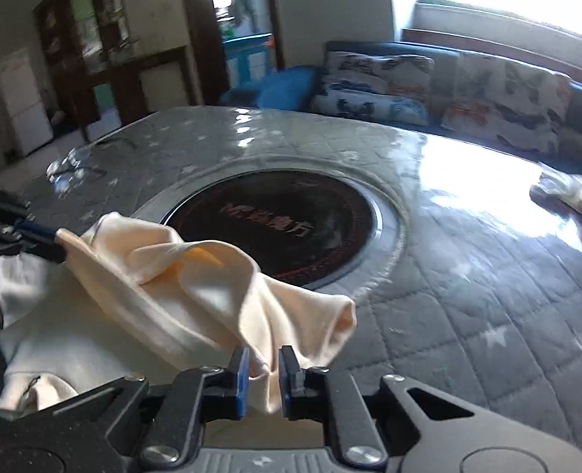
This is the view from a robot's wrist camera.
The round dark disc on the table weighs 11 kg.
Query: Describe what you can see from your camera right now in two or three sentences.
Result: A piece of cream-colored cloth lies bunched up on a table with a dark, shiny, quilted-looking surface, and a round dark disc is set in the table behind it. Black gripper jaws are visible at the bottom of the view, and another dark gripper-like part reaches in from the left, by the cloth. In the background there is a blue sofa with patterned cushions near a bright window.
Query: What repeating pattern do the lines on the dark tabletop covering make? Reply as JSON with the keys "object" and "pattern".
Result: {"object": "tabletop covering", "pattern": "diamond grid"}
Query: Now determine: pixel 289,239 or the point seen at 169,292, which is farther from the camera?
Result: That would be pixel 289,239.
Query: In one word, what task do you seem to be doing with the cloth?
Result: Folding
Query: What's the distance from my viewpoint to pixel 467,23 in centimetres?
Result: 181.7cm.
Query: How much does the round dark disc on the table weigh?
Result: The round dark disc weighs 11 kg.
